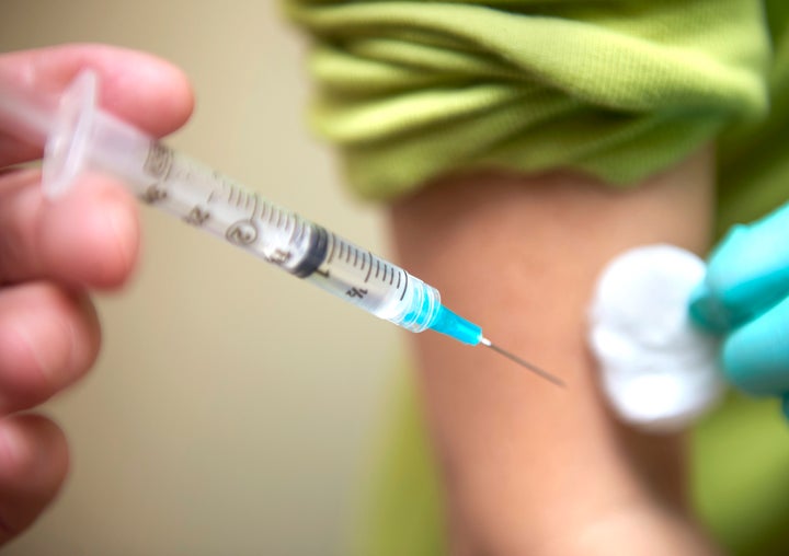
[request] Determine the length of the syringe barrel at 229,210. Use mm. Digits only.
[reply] 81
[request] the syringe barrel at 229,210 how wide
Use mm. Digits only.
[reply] 10
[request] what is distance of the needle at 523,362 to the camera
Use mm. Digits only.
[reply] 192
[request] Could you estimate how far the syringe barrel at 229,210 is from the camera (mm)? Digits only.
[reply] 186
